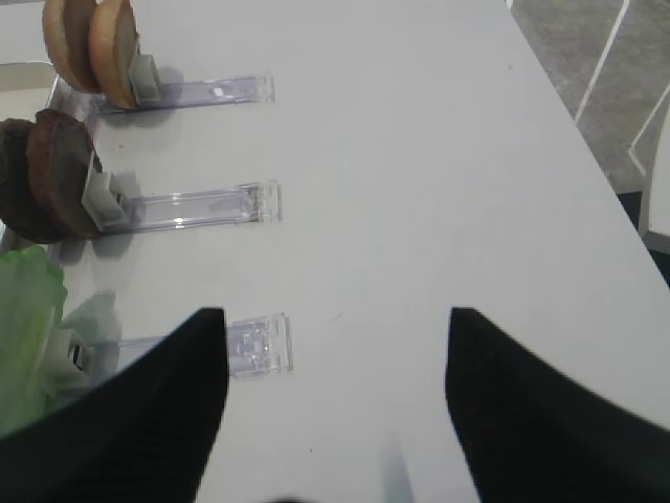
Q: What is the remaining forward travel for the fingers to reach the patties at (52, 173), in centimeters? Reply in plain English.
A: 22.0 cm from the fingertips.
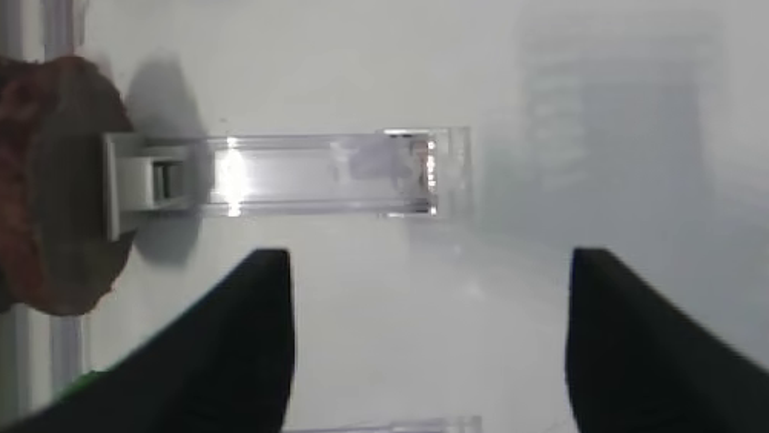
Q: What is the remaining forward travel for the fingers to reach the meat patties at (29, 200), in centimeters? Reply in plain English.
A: 10.3 cm from the fingertips.
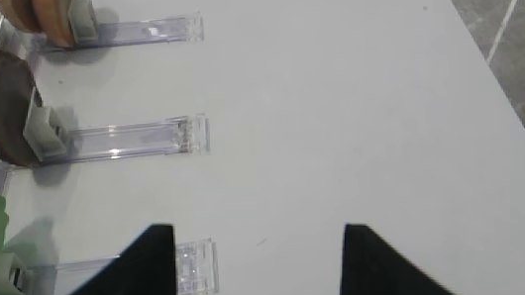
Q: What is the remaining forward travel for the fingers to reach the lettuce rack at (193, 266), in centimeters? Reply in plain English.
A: 18.8 cm from the fingertips.
